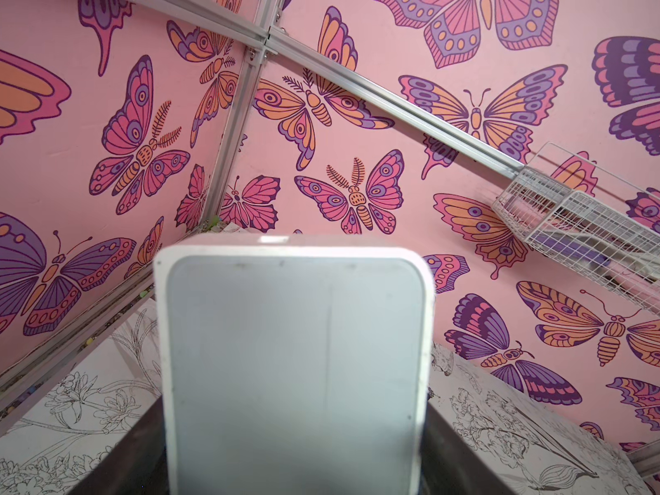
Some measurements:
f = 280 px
**Question:** Work out whether the point at (550, 371) or the point at (125, 185) is the more distant one. Answer in a sentence.
**Answer:** The point at (550, 371) is further away.

**Question:** how far away is the white switch box seen at (295, 364) from the camera in this shot
A rough figure will do. Tell me briefly.
**Answer:** Approximately 7 centimeters.

**Question:** Can you tell how far the point at (503, 380) is from the camera? A rough figure will do. Answer in a sentence.
**Answer:** The point at (503, 380) sits about 78 centimeters away.

**Question:** What's the spatial distance between the white switch box seen at (295, 364) and the point at (126, 225)? A rough figure will do. Answer in a sentence.
**Answer:** My estimate is 45 centimeters.

**Question:** Camera-wise, the point at (126, 225) or the point at (186, 461), which is closer? Tell me briefly.
**Answer:** The point at (186, 461).

